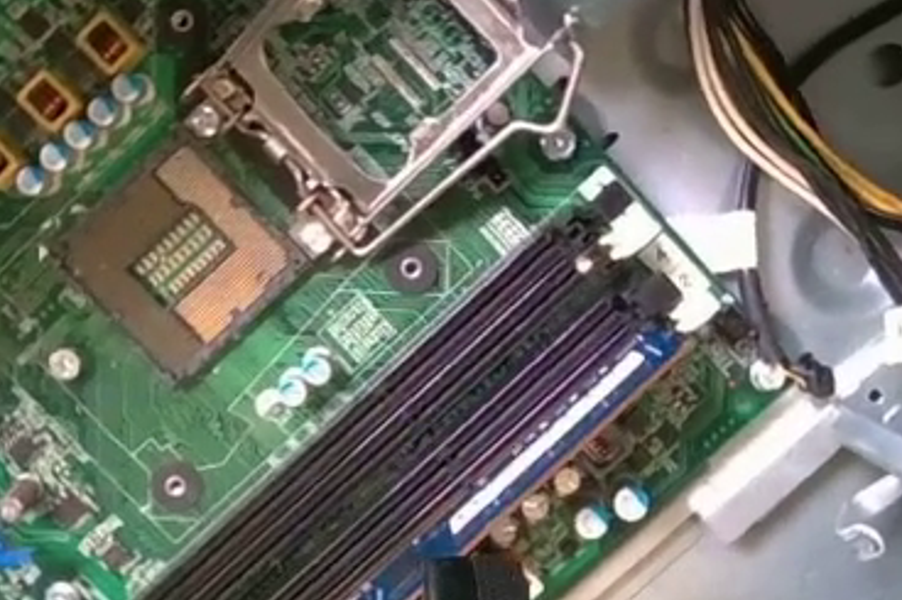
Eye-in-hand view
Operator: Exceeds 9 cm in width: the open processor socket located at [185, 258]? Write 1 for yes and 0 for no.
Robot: 0
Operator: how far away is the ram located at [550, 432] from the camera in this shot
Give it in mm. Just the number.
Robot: 205
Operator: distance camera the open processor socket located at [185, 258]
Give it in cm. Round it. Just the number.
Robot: 22
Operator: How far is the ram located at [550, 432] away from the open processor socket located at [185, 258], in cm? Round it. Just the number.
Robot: 9
